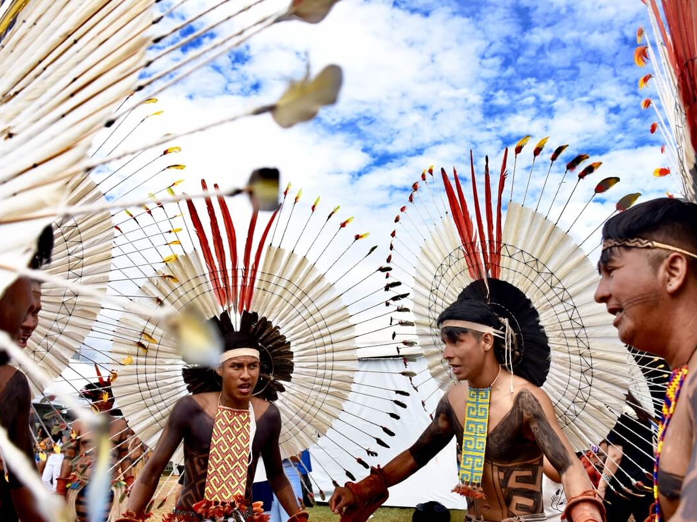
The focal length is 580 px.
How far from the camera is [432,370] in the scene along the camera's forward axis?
4.67 meters

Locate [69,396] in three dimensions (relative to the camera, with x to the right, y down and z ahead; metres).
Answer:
(-0.31, 0.15, 0.66)

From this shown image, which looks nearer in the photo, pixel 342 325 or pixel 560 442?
pixel 560 442

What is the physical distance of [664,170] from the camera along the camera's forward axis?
2457mm

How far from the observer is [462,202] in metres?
4.16

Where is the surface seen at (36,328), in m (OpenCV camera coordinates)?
(-2.06, 0.45, 3.85)

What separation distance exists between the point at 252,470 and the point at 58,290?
174 centimetres

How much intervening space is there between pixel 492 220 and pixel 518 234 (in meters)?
0.20

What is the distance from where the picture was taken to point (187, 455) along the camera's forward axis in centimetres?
383

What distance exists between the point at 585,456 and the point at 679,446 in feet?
9.95

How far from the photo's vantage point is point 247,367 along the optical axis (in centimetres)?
394

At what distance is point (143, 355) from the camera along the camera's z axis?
4114mm

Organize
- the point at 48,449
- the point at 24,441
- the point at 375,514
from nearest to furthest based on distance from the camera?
the point at 24,441, the point at 48,449, the point at 375,514

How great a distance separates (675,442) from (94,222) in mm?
3200

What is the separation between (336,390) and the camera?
4.40 m

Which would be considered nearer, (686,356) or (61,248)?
(686,356)

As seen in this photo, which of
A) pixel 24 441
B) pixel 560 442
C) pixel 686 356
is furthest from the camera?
pixel 560 442

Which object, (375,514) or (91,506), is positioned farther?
(375,514)

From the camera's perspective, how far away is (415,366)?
11.5 metres

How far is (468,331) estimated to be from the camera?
3.87m

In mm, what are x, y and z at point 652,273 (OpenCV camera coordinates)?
(948, 40, 1795)

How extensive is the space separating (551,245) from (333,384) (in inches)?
73.9

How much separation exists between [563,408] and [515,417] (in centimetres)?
53
